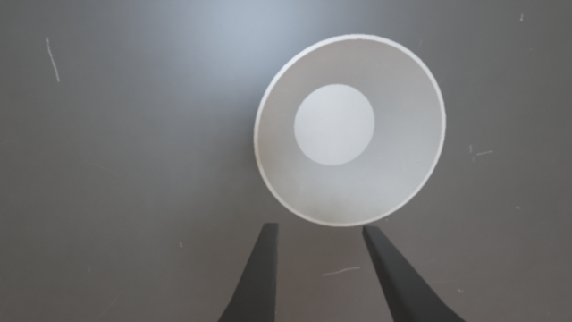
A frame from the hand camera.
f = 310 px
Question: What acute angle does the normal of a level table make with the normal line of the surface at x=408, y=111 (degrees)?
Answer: 57°.

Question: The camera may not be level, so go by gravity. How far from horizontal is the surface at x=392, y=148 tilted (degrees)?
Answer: 56°.

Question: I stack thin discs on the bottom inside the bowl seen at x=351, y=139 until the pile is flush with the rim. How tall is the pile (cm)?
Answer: 4.4cm.

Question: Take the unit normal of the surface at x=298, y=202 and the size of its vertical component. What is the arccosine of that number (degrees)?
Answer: 60°.

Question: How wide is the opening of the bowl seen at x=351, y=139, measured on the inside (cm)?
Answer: 12.0cm.

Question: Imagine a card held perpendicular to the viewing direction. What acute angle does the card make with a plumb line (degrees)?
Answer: 72°.

